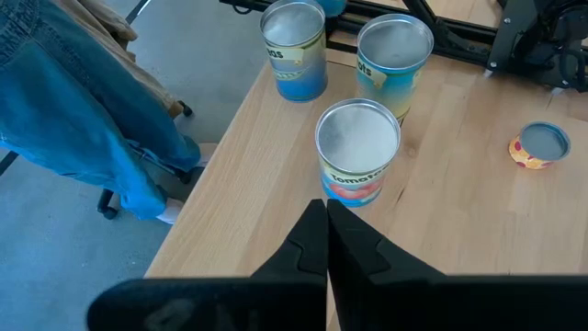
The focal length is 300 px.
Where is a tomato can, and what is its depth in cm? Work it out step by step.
Position in the image: (357, 151)
Endpoints: (318, 153), (396, 153)
Span in pixels = 396 - 318 = 78 px
Actual span: about 6.0 cm
Depth = focal length * actual span / span in pixels = 300 * 6.0 / 78 = 23.1 cm
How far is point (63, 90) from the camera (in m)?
0.669
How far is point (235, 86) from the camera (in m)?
1.577
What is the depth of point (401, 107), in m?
0.320
